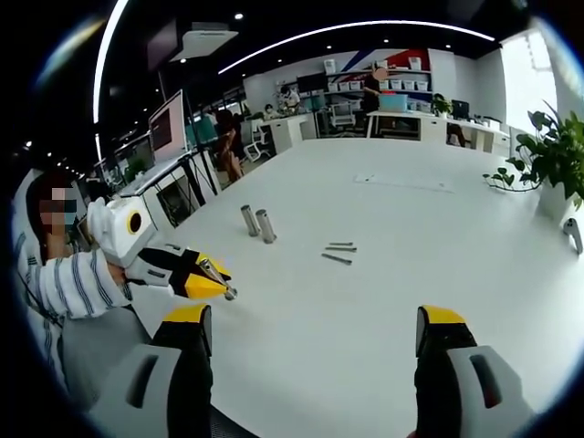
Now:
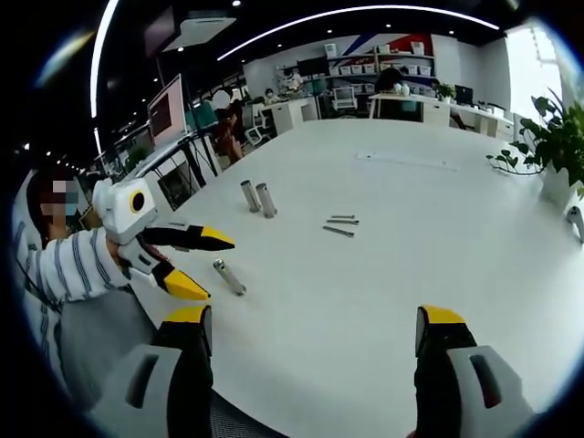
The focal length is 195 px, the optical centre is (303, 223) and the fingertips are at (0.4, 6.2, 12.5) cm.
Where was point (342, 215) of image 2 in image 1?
[340, 242]
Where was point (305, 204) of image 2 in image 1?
[304, 231]
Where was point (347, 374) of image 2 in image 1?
[344, 391]
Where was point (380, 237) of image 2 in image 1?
[377, 264]
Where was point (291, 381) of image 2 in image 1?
[290, 398]
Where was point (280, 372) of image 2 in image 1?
[279, 390]
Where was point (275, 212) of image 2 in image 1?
[274, 238]
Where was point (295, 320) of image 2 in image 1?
[293, 344]
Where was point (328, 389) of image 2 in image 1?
[326, 404]
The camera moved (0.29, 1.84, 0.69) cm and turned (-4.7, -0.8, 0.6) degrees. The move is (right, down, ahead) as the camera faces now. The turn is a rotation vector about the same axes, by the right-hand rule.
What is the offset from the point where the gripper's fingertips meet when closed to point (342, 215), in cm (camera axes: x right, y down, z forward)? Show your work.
Match in image 1: (340, 242)
Lens distortion: too large to triangulate
Estimated depth ≈ 32.6 cm
Right of the camera = (x - centre x) · depth / focal length = (342 - 303) · 32.6 / 195 = 6.5 cm
Down from the camera = (y - centre y) · depth / focal length = (215 - 223) · 32.6 / 195 = -1.3 cm
Offset = (right, down, depth) - fingertips = (6.5, -1.3, 32.6) - (0.4, 6.2, 12.5) = (6.1, -7.5, 20.1) cm
If I closed now, would that point be between the fingertips? no
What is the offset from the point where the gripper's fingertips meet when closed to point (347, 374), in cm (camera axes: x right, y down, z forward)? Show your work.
Match in image 1: (344, 391)
Lens distortion: too large to triangulate
Estimated depth ≈ 14.1 cm
Right of the camera ≈ 4.1 cm
Down from the camera ≈ 14.5 cm
Offset = (right, down, depth) - fingertips = (4.1, 14.5, 14.1) - (0.4, 6.2, 12.5) = (3.7, 8.3, 1.6) cm
If I closed now, would that point be between the fingertips? no
